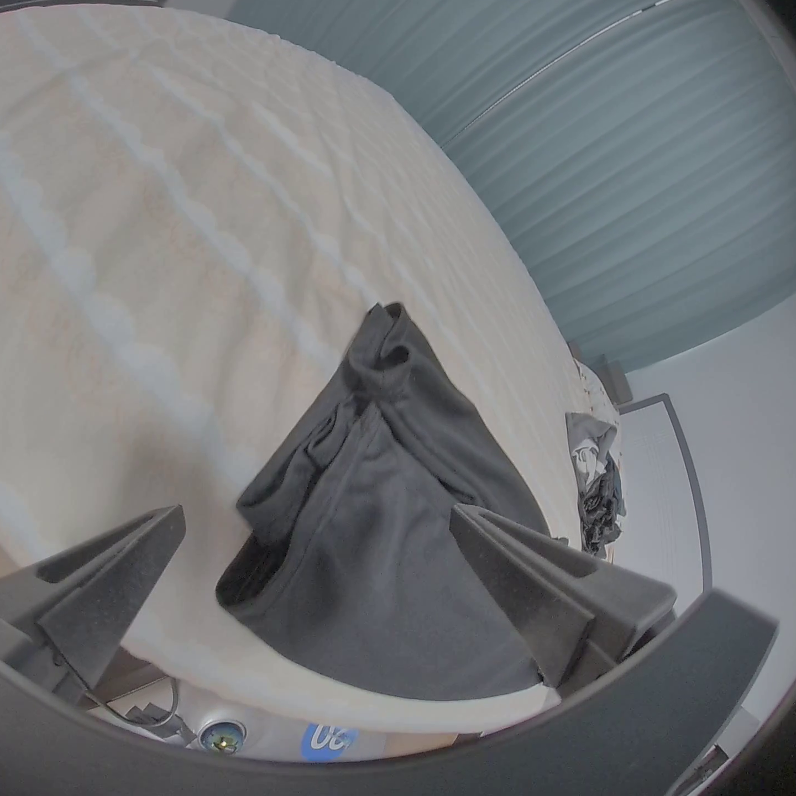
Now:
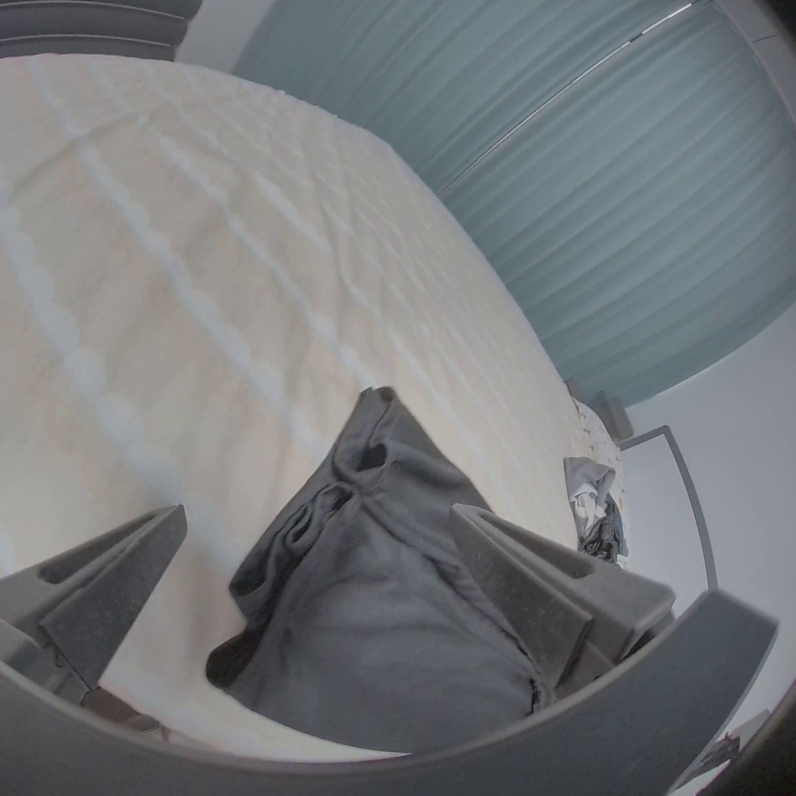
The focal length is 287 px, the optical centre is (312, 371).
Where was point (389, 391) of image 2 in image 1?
[397, 306]
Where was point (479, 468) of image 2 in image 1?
[487, 405]
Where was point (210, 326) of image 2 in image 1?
[207, 232]
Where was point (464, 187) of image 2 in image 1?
[467, 141]
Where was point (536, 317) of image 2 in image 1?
[538, 275]
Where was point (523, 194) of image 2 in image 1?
[528, 149]
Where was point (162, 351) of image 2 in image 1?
[157, 252]
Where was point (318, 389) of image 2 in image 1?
[323, 303]
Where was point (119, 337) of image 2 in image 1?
[110, 238]
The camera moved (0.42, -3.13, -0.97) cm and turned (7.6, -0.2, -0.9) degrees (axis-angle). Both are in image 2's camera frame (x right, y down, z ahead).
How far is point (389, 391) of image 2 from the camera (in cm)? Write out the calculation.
Same point in image 1: (397, 306)
Lens distortion: small
Without the rotation = (397, 306) rotated by (-7.6, 0.2, 0.9) degrees = (397, 346)
Shift in y = 346 - 391 = -45 px
Pixels from centre = 346 - 371 = -25 px
Depth = (focal length × move down - pixels from centre × move ahead) / shift = (287 × (-3.13) - (-25) × (-0.97)) / (-45) = (-898.31 - 24.25) / (-45) = -922.56 / (-45) = 20.5 cm
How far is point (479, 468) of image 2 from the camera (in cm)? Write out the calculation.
Same point in image 1: (487, 405)
Lens distortion: too large to triangulate
Depth ≈ 28.2 cm
